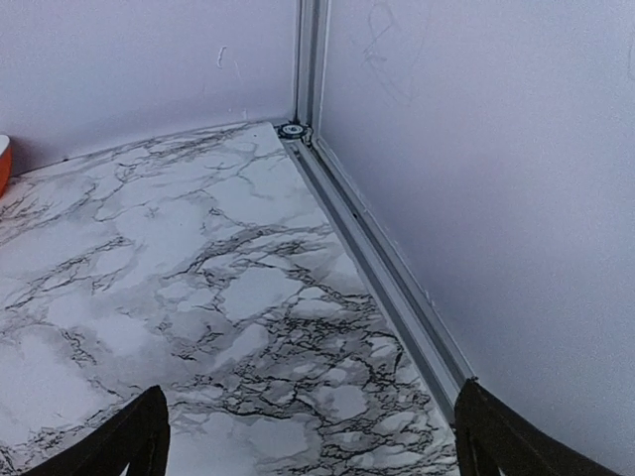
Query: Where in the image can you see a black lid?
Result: Not visible
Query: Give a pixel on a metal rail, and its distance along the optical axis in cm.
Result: (372,248), 29.3 centimeters
